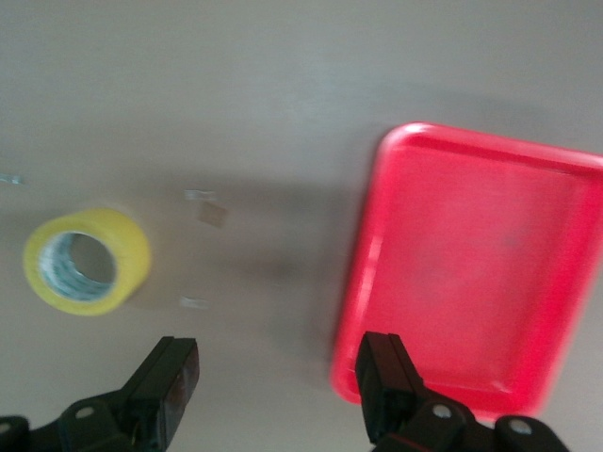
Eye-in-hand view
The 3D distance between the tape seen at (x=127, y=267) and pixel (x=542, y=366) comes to 19.3 inches.
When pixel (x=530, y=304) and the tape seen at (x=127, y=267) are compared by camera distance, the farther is pixel (x=530, y=304).
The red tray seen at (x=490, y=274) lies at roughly 16.9 inches from the camera.
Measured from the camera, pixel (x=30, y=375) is 17.8 inches away.
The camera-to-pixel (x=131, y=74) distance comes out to 14.5 inches.
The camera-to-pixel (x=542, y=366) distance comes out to 17.2 inches.
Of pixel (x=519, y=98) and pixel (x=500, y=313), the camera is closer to pixel (x=519, y=98).
